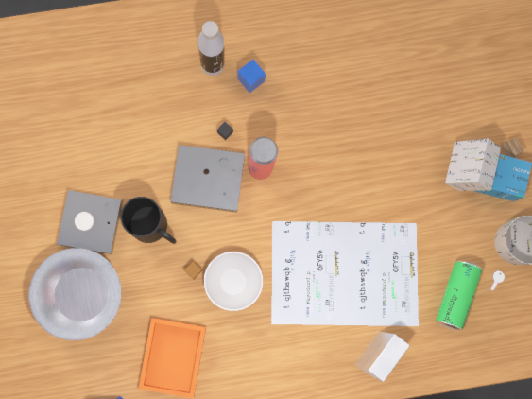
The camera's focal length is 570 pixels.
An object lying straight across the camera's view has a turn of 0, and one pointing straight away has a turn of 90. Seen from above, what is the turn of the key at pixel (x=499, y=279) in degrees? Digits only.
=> 79
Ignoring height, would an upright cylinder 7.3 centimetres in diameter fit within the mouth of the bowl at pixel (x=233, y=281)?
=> Yes
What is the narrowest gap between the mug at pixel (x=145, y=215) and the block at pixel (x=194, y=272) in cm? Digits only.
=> 5.0
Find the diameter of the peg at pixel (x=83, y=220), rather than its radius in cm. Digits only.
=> 3.7
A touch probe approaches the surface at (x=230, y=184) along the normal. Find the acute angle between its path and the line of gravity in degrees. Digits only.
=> 0
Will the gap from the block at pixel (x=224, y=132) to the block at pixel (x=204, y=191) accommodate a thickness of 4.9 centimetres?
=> No
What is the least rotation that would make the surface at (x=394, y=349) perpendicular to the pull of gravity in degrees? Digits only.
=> 0
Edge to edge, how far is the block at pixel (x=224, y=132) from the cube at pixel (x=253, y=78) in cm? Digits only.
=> 8.6
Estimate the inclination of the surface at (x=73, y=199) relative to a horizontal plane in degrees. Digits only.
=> 0
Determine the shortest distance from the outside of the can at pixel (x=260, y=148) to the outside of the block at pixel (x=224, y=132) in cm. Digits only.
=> 6.5
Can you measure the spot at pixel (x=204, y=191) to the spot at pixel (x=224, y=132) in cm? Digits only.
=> 12.8
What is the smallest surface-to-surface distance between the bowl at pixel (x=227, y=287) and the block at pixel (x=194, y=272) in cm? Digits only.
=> 1.5
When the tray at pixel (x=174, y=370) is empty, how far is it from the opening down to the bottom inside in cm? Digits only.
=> 1.5
